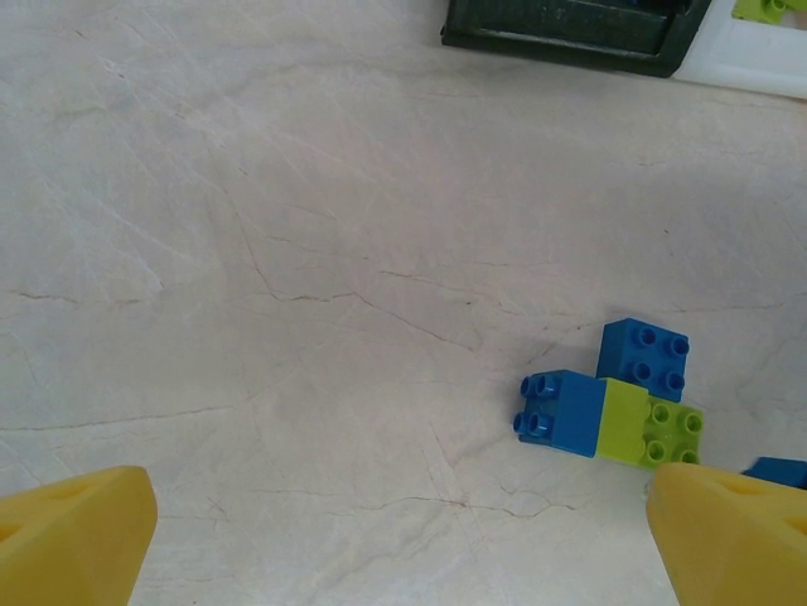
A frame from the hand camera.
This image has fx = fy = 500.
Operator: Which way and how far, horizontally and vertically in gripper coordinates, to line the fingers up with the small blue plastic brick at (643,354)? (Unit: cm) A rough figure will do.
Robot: 11 right, 4 down
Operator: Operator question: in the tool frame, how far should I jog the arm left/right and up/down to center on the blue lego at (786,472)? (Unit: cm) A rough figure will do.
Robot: 14 right, 6 down
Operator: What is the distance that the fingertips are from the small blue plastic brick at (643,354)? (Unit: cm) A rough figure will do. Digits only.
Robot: 17
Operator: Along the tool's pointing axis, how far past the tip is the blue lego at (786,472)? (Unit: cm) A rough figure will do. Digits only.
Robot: 6
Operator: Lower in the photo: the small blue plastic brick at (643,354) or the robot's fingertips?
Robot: the robot's fingertips
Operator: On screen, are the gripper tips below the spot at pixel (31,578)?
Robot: no
